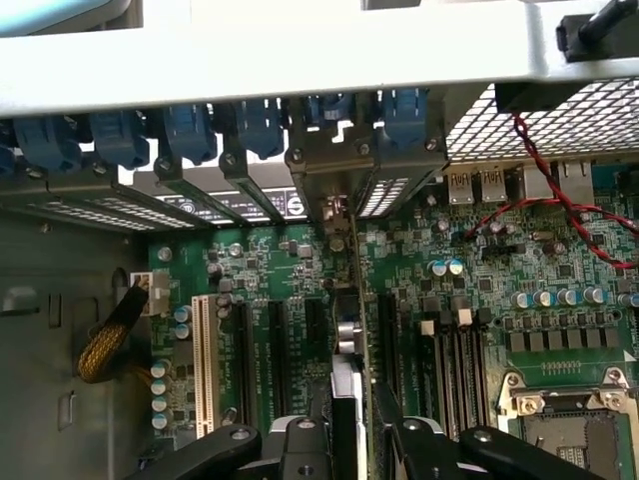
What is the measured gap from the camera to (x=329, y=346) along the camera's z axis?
223 mm

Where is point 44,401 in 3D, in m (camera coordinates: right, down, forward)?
(-0.108, 0.062, 0.153)

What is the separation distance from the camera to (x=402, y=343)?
0.22 metres

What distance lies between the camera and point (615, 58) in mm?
79

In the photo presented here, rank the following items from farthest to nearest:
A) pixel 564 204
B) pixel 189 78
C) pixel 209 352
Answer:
pixel 209 352, pixel 564 204, pixel 189 78

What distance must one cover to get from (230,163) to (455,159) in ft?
0.39

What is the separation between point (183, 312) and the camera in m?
0.22

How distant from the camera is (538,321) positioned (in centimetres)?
22.0

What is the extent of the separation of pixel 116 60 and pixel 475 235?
185 millimetres

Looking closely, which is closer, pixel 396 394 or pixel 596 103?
pixel 596 103

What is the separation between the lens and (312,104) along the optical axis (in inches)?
4.48

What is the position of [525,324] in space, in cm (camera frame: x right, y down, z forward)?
(11.6, 4.5, 22.0)

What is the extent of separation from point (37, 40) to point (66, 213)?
8.8 centimetres

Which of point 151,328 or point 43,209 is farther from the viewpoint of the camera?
point 151,328

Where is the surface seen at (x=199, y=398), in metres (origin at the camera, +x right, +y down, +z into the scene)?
(-0.065, 0.083, 0.211)

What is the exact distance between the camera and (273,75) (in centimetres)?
7.8

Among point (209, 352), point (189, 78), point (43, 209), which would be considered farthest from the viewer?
point (209, 352)

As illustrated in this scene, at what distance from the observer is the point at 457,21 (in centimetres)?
7.8

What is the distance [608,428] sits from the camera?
0.21 metres

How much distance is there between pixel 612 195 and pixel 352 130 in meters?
0.19

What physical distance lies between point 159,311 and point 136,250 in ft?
0.13

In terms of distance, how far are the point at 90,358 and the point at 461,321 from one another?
0.17 meters

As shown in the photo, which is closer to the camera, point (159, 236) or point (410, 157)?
point (410, 157)
